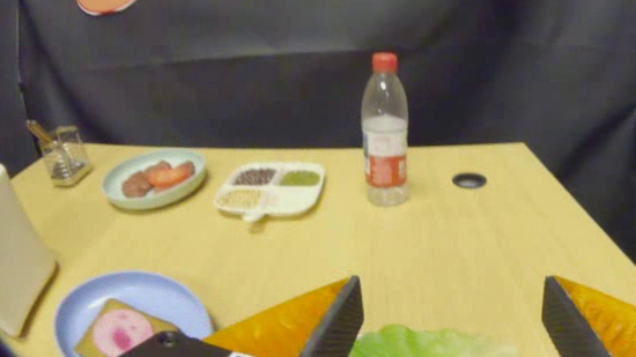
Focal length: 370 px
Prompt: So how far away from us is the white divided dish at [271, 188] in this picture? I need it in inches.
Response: Maybe 22.6 inches.

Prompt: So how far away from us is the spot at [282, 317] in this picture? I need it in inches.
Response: Maybe 4.9 inches.

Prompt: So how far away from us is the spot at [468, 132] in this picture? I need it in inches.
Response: Maybe 31.6 inches.

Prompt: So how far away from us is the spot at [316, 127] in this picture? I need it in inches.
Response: Maybe 33.2 inches.

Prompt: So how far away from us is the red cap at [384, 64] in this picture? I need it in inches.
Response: Maybe 17.2 inches.

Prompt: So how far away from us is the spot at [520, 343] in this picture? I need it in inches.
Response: Maybe 10.3 inches.

